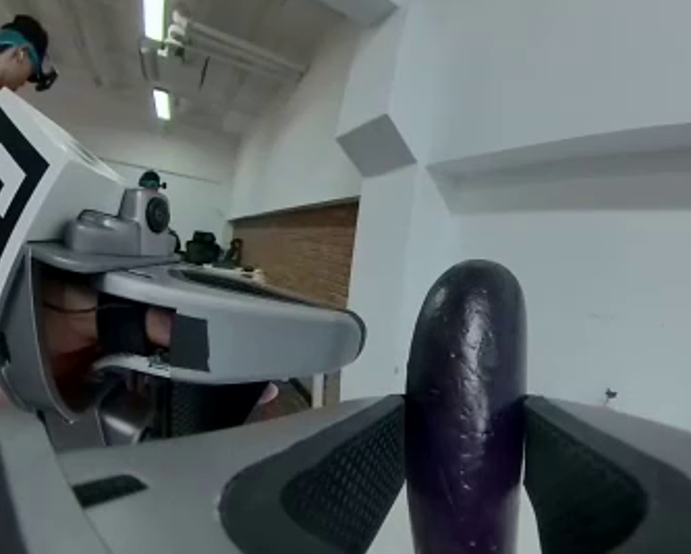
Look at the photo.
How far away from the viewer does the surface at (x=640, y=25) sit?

Depth: 0.388 metres.

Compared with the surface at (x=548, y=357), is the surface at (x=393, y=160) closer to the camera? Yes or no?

no

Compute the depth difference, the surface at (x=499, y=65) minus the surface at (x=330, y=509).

It's 0.725 metres deeper.

